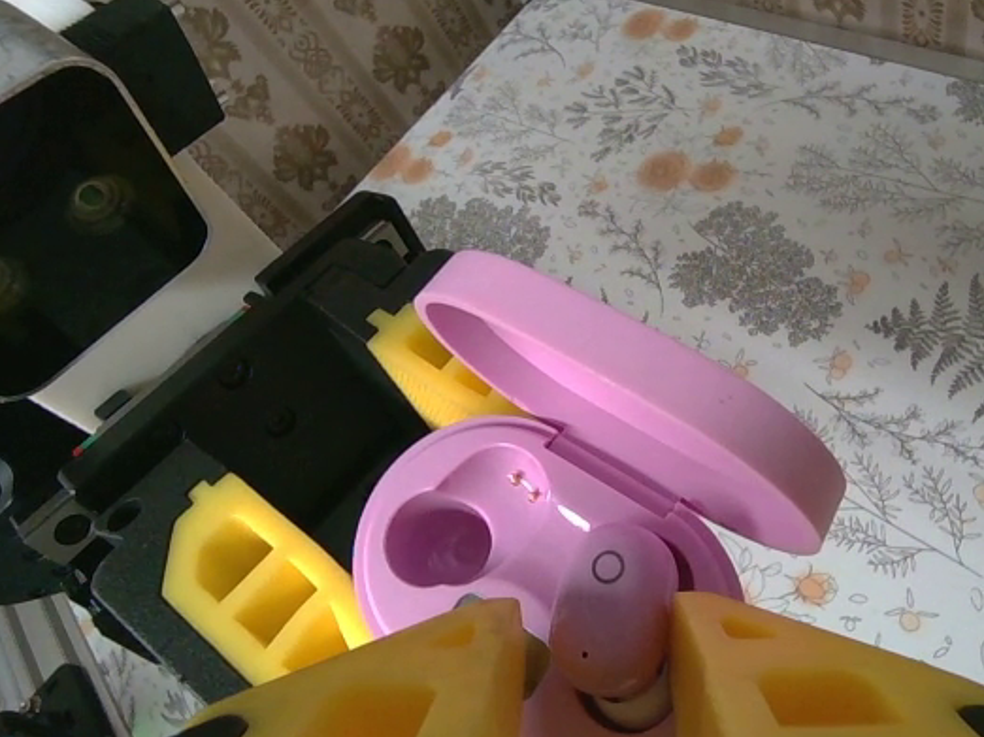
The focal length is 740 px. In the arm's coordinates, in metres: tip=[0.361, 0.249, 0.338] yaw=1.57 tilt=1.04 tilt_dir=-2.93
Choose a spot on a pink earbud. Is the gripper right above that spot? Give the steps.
Pink earbud: at (613, 605)
Going straight down, the gripper lands at: (599, 630)
Offset right in the image: about 0.003 m
Offset up in the image: about 0.002 m
Image right, in the arm's axes = (cos(yaw), sin(yaw)) = (cos(1.57), sin(1.57)) = (0.001, 1.000)
Image up, in the arm's axes = (-sin(yaw), cos(yaw)) = (-1.000, 0.001)
Move = offset right * image right + offset up * image up = 0.003 * (0.001, 1.000) + 0.002 * (-1.000, 0.001) = (-0.002, 0.003) m
New position = tip + move = (0.361, 0.249) + (-0.002, 0.003) = (0.359, 0.252) m
Distance to move = sqrt((-0.002)^2 + 0.003^2) = 0.004 m
Lined up (within 0.02 m)? 0.004 < 0.02, so yes
